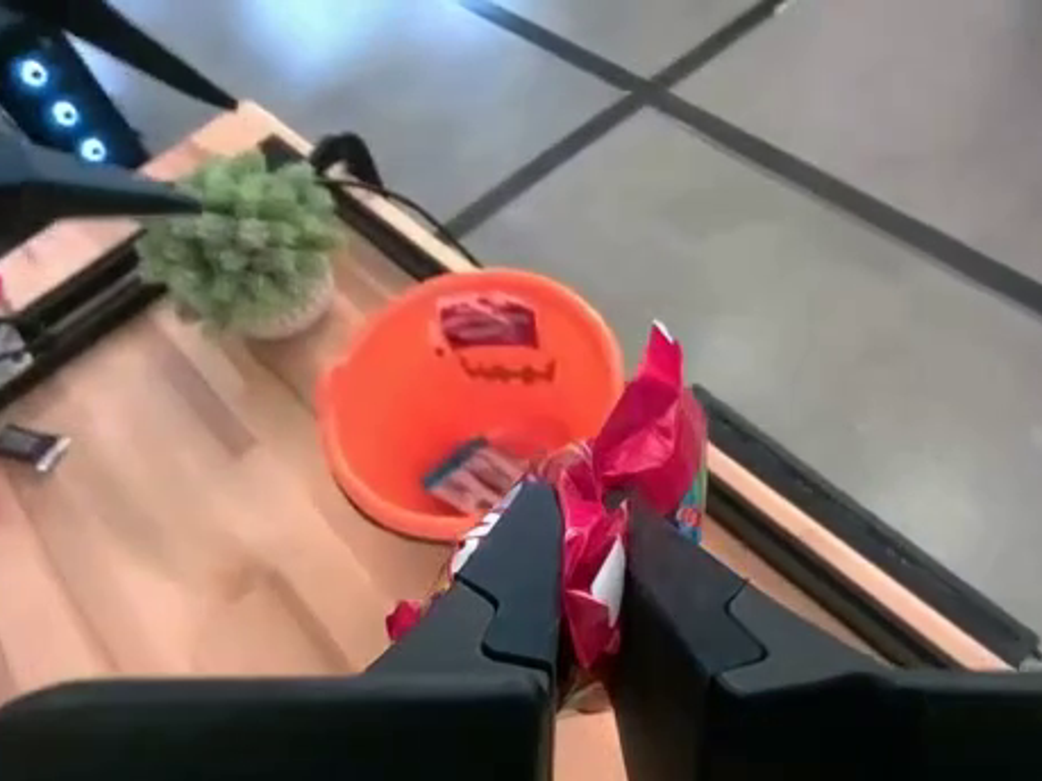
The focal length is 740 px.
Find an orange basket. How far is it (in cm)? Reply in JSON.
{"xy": [421, 393], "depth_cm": 48.4}
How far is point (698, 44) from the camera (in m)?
2.106
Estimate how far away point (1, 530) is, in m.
0.562
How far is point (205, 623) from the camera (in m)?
0.495
